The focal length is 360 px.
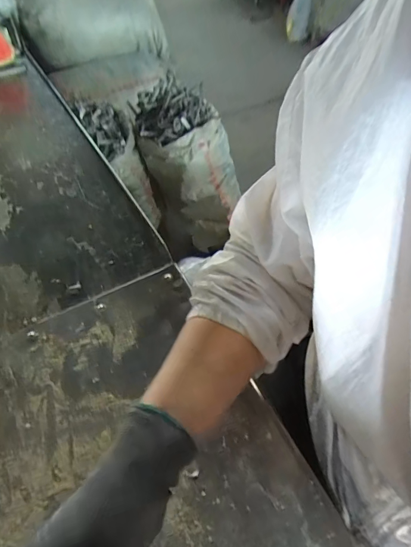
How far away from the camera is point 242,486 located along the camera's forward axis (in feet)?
1.051

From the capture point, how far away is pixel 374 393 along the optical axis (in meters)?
0.214

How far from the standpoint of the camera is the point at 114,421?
1.198 ft

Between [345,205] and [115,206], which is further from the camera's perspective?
[115,206]

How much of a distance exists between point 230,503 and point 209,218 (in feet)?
3.733

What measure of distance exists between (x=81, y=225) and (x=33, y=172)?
205mm

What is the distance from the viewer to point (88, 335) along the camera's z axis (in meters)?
0.438

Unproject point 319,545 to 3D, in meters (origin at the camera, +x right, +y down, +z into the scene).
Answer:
(0.090, 0.215, 0.286)

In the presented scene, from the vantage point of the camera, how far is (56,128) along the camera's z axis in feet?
2.504

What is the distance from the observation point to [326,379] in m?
0.226

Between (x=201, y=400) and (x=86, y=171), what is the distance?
1.753ft

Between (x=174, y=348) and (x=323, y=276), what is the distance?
5.99 inches

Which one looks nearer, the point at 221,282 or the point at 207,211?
the point at 221,282

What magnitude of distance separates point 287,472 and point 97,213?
0.461 meters

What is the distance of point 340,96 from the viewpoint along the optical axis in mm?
191

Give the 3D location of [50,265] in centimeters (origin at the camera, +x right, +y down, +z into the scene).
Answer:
(-22.7, -1.2, 53.2)

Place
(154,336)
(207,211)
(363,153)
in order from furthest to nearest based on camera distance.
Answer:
1. (207,211)
2. (154,336)
3. (363,153)

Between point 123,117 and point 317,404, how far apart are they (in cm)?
109.4

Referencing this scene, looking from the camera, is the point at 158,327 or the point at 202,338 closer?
the point at 202,338

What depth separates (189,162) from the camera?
1.173 meters

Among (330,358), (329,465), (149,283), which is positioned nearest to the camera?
(330,358)

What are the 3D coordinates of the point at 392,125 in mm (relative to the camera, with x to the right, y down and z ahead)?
(87, -69, 169)

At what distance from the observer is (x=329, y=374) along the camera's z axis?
0.734 feet
